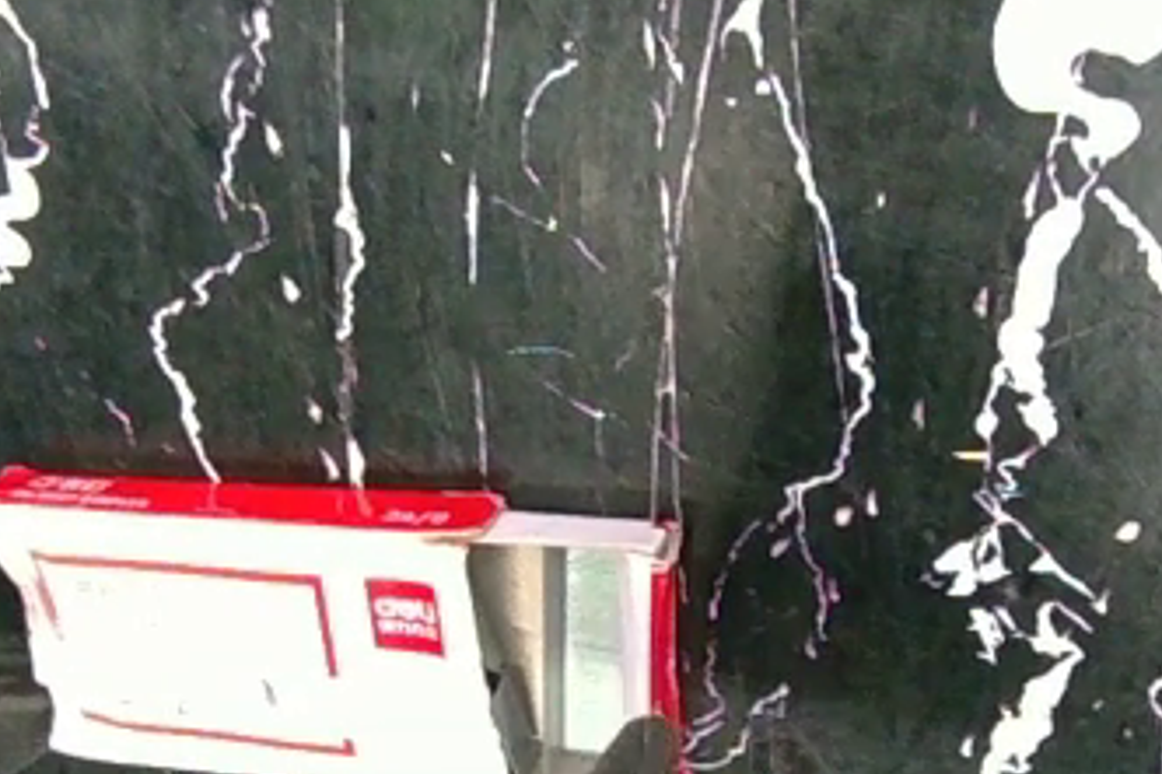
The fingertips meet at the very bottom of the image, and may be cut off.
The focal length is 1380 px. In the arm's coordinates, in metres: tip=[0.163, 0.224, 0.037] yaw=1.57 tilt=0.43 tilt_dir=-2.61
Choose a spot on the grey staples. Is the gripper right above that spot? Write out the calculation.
Grey staples: at (596, 646)
Going straight down, the gripper lands at: (755, 642)
Offset right in the picture ≈ -0.018 m
Offset up in the picture ≈ 0.002 m
Picture right, in the arm's axes = (cos(yaw), sin(yaw)) = (cos(1.57), sin(1.57)) = (0.001, 1.000)
Picture up, in the arm's axes = (-sin(yaw), cos(yaw)) = (-1.000, 0.001)
Move = offset right × picture right + offset up × picture up = -0.018 × (0.001, 1.000) + 0.002 × (-1.000, 0.001) = (-0.002, -0.018) m
Goal = tip + move = (0.163, 0.224) + (-0.002, -0.018) = (0.161, 0.206) m
Length of the move = √((-0.002)² + (-0.018)²) = 0.018 m
Lined up (within 0.02 m)? 0.018 < 0.02, so yes
